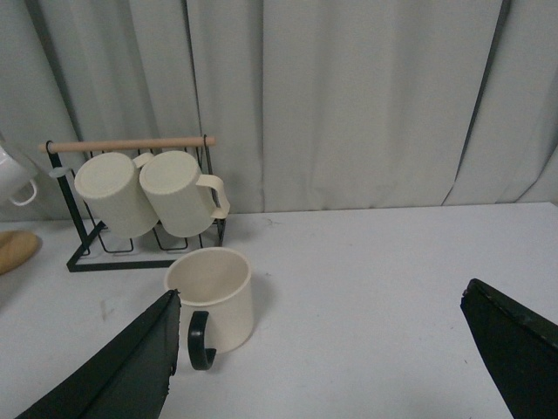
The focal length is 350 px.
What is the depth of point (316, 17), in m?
0.451
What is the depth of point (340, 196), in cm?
63.4
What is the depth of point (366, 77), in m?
0.502
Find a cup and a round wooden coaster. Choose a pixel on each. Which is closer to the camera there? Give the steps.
Cup: pixel (210, 277), depth ≈ 44.0 cm
Round wooden coaster: pixel (18, 244), depth ≈ 56.7 cm
Comparison: 44.0 < 56.7
Closer: cup
